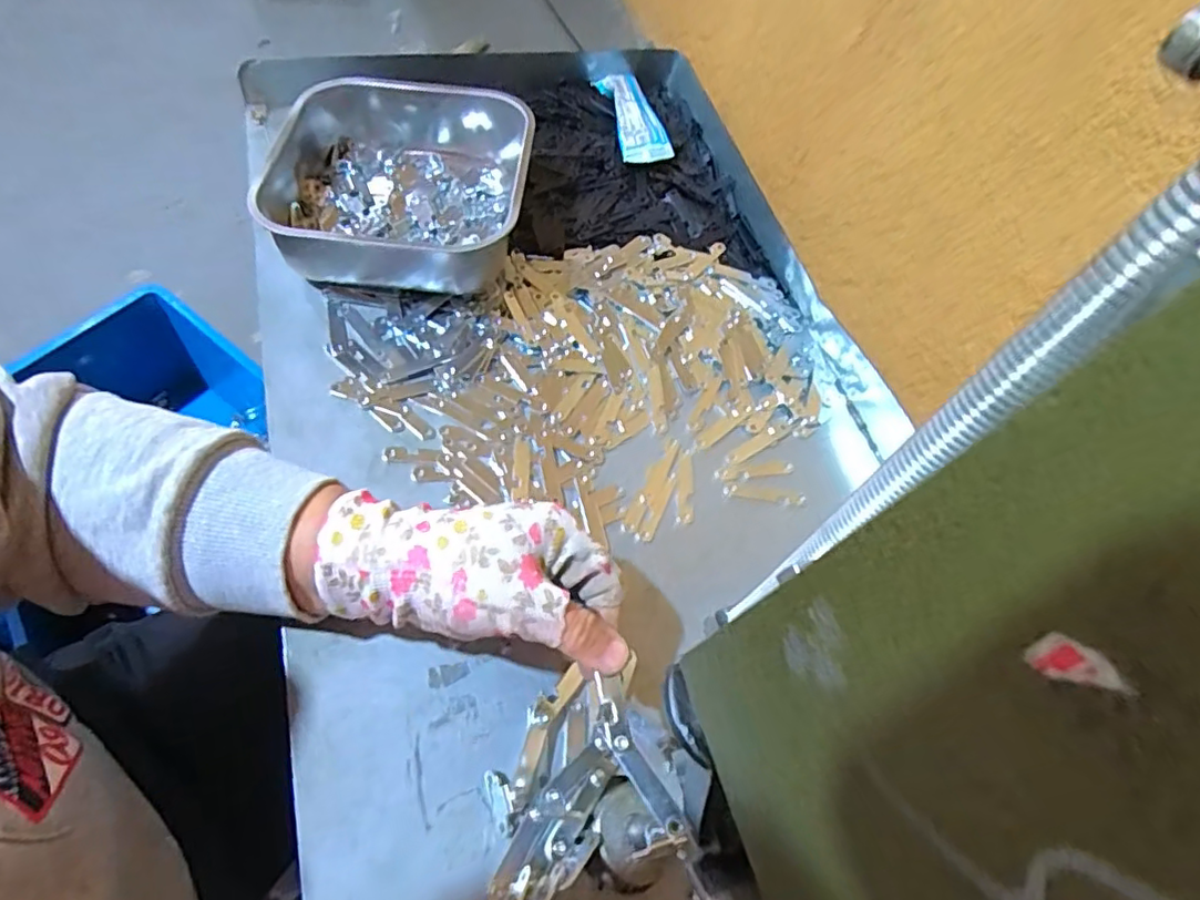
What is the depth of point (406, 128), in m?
0.46
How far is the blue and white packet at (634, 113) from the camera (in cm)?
59.2
